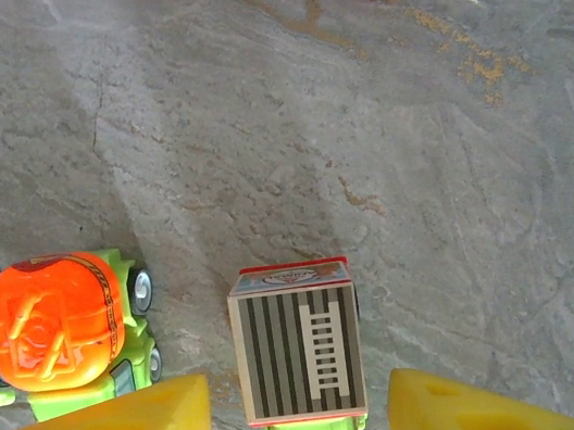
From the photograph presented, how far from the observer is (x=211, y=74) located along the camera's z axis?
4.70 inches

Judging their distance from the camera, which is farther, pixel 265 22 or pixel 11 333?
pixel 265 22

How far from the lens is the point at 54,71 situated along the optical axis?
0.400 ft

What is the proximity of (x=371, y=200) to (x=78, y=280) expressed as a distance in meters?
0.08

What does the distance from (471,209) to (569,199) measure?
0.03 meters

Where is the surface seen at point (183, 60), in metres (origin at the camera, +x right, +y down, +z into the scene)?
(-0.029, -0.043, 0.119)

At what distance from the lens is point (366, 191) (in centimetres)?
11.9

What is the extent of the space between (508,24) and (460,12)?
1.3cm

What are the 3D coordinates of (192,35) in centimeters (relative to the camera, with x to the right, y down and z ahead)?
(-2.6, -4.9, 11.9)

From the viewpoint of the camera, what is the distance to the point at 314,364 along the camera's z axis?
0.09 m

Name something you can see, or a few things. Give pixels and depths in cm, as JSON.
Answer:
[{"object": "orange-topped car", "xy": [54, 329], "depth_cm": 8.9}]

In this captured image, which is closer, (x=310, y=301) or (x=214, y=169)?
(x=310, y=301)

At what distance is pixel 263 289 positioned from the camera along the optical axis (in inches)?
3.38

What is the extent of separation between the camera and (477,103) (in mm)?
115

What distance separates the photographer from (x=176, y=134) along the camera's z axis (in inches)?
4.76

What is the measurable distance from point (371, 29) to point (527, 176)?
59 mm

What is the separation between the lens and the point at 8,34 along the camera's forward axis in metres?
0.12
